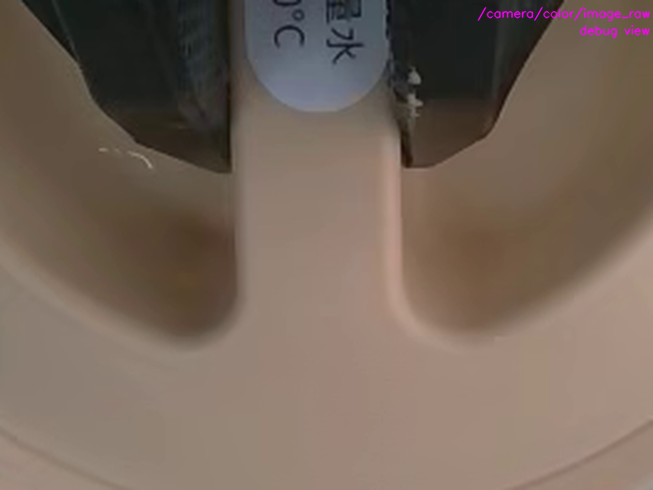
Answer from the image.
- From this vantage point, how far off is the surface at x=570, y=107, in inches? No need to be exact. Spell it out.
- four inches
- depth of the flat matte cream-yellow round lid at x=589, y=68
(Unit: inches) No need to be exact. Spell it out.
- four inches
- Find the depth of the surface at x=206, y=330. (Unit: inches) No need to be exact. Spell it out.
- four inches
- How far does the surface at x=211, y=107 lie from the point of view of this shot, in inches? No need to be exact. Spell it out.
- three inches
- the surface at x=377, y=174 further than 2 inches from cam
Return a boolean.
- true
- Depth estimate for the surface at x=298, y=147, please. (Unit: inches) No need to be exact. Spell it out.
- four inches
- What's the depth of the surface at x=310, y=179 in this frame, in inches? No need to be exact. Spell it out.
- four inches
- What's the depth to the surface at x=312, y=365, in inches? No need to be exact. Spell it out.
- four inches
